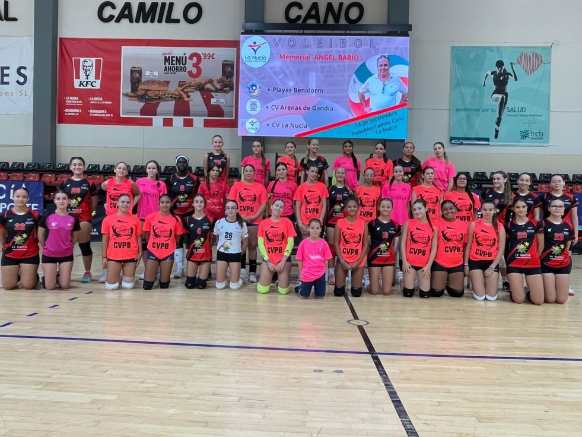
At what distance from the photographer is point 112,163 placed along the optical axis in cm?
1112

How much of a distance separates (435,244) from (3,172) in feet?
30.3

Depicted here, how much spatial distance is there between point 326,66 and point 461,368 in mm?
8148

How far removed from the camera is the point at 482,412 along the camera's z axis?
2.46m

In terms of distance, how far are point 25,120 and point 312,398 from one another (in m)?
11.0

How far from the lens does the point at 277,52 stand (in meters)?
10.1

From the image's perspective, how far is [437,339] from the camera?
3.81 metres

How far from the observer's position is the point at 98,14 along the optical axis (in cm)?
1091

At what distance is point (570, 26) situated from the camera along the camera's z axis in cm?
1038

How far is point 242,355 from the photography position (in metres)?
3.29

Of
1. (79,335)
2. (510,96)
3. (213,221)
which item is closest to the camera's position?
(79,335)

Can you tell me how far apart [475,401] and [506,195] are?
14.0ft

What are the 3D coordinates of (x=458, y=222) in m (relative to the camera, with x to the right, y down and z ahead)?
(1.95, 0.04, 5.68)

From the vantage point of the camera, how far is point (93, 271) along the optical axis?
673 centimetres

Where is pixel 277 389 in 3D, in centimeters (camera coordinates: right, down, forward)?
(-8, 95, 273)

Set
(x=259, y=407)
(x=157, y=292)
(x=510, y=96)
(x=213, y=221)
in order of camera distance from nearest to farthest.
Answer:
(x=259, y=407), (x=157, y=292), (x=213, y=221), (x=510, y=96)

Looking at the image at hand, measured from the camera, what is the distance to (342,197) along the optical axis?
20.7 ft

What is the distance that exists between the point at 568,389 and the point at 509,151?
8643 millimetres

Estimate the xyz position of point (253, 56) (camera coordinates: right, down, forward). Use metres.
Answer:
(-0.78, -3.36, 10.16)

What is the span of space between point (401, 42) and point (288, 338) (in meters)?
8.05

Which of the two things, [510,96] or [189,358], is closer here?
[189,358]

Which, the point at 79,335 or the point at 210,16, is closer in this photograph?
the point at 79,335
